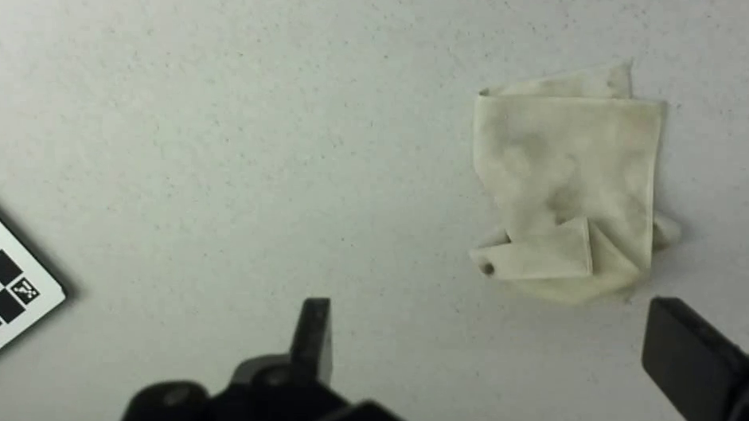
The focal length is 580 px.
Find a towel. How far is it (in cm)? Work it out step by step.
Position in the image: (564, 161)
Endpoints: (555, 76), (582, 302)
Apparent span = √((582 − 555)² + (302 − 76)²) = 228 px
Physical span ≈ 18.7 cm
Depth = focal length × physical span / apparent span = 580 × 18.7 / 228 = 47.6 cm
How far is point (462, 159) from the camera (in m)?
0.515
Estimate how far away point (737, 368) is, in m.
0.125
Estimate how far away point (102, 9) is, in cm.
49.3
